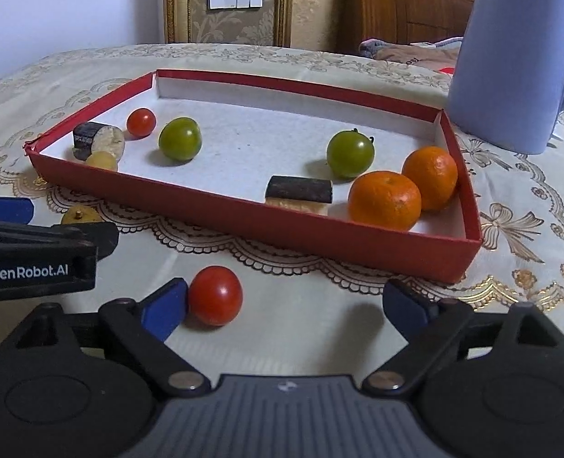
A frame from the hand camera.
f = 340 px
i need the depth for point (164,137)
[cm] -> About 24.3 cm.
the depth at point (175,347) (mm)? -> It's about 144 mm away.
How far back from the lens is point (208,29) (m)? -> Close to 0.862 m.
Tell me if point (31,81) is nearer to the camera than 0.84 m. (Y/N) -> Y
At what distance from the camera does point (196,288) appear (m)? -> About 0.144 m.
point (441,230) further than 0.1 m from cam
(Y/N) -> Y
